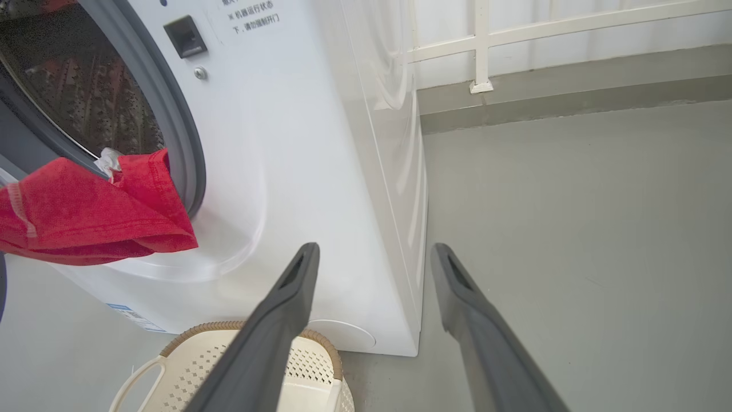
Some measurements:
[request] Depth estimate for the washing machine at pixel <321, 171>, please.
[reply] Approximately 21.2 cm
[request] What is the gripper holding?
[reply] nothing
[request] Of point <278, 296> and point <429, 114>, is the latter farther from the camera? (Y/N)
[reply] Y
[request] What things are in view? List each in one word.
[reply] washer, cloth, basket, railing, floor, gripper
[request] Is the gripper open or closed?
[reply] it's open
